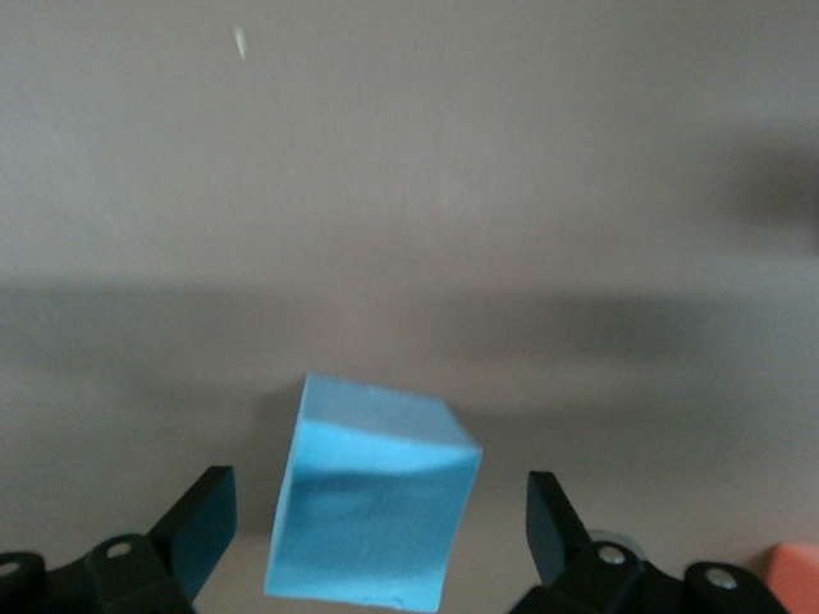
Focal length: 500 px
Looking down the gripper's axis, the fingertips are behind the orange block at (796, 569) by 3 inches.
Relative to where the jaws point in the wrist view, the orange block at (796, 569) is 3 inches down.
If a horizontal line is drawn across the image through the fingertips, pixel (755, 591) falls below it.
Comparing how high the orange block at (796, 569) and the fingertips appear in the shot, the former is lower.
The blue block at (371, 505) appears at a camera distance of 6 inches.
